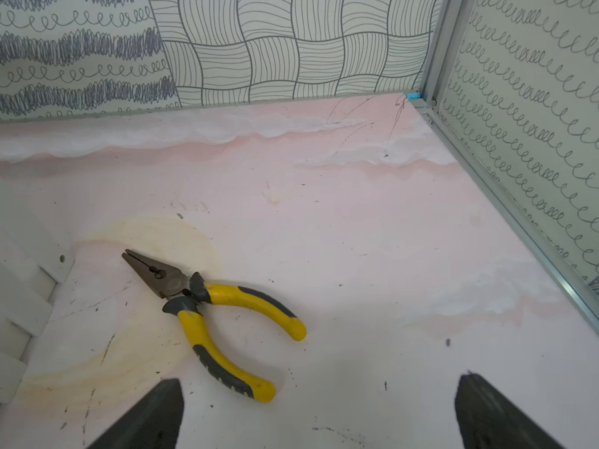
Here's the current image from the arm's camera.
1. Estimate how far from the lens the point at 197,211 is. (Unit: inches)
Around 11.5 inches.
2. Estimate the camera's range to the point at 537,13. (Unit: inches)
Around 11.8 inches.
3. What's the camera's distance to the point at 60,258, in inches?
Around 9.7 inches.
4. Compute the depth of the point at 595,146 in camera coordinates. (Unit: inches)
Around 10.2 inches.
